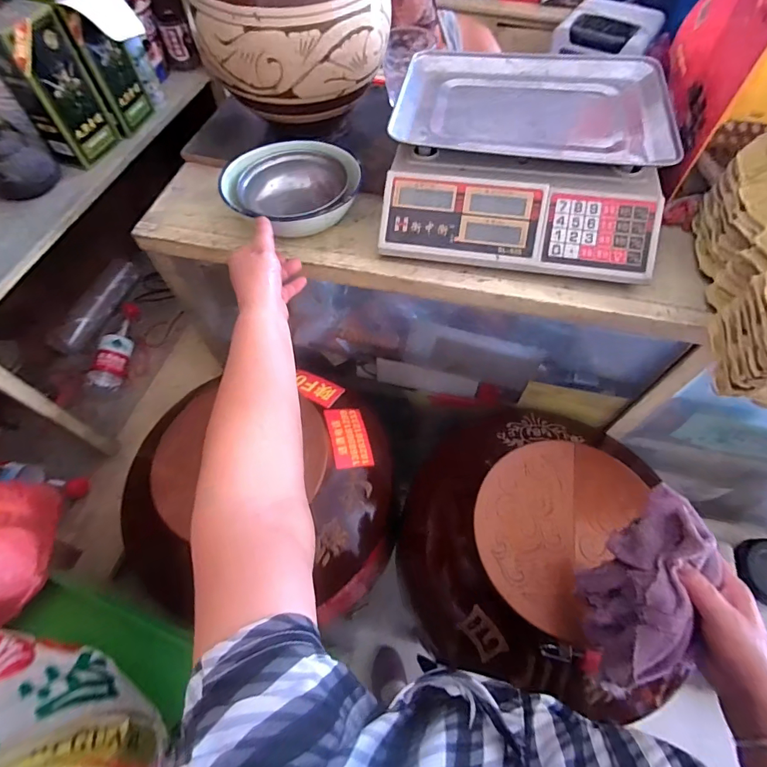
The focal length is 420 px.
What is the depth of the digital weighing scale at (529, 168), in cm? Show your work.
Opposite edges: (393, 159), (681, 159)
Actual span ≈ 38.2 cm
Span in the image = 681 - 393 = 288 px
Depth = focal length × actual span / span in the image = 420 × 38.2 / 288 = 55.7 cm
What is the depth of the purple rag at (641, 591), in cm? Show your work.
Opposite edges: (657, 485), (657, 681)
Actual span ≈ 17.4 cm
Span in the image = 681 - 485 = 196 px
Depth = focal length × actual span / span in the image = 420 × 17.4 / 196 = 37.3 cm
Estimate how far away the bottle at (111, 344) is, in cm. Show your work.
Opposite edges: (133, 302), (101, 389)
Actual span ≈ 20.0 cm
Span in the image = √((133 - 101)² + (389 - 302)²) = 93 px
Depth = focal length × actual span / span in the image = 420 × 20.0 / 93 = 90.3 cm
